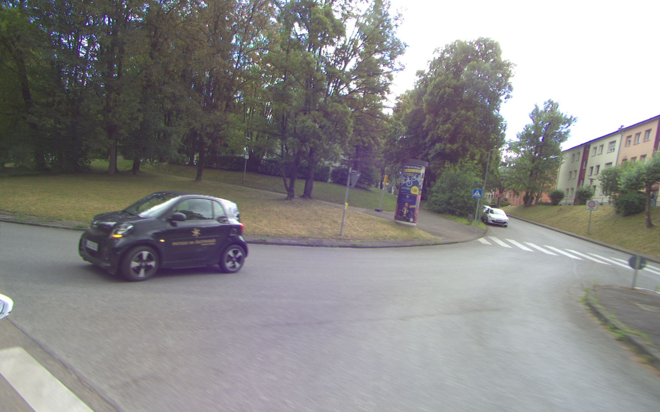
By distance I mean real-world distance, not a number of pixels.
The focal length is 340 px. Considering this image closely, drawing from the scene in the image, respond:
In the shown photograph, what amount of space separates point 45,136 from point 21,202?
1303 cm

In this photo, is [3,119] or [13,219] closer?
[13,219]

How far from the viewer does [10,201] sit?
42.7 feet

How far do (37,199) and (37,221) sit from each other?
3598 millimetres

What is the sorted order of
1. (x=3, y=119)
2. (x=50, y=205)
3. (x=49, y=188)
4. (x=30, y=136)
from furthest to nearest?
(x=30, y=136)
(x=3, y=119)
(x=49, y=188)
(x=50, y=205)

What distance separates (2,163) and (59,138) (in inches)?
144

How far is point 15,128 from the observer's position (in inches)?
857

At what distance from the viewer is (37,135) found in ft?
73.7

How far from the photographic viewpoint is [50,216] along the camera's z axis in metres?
11.5

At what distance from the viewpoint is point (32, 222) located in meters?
10.3

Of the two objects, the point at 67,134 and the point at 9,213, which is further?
the point at 67,134

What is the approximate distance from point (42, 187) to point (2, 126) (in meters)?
7.08

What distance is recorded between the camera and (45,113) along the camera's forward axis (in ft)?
64.4

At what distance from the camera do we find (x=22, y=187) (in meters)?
16.6

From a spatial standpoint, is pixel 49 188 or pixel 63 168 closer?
pixel 49 188

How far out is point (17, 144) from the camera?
2160cm

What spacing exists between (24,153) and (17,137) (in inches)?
41.3

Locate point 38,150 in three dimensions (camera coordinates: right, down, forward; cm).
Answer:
(-2184, -467, 2528)

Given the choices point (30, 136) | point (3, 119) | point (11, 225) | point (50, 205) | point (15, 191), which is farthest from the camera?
point (30, 136)

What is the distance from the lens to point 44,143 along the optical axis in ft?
74.9

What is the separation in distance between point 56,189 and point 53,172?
11139 mm

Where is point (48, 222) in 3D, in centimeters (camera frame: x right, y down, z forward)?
(-910, 22, 1091)

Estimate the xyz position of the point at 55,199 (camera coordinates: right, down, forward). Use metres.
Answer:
(-11.17, -0.60, 13.75)
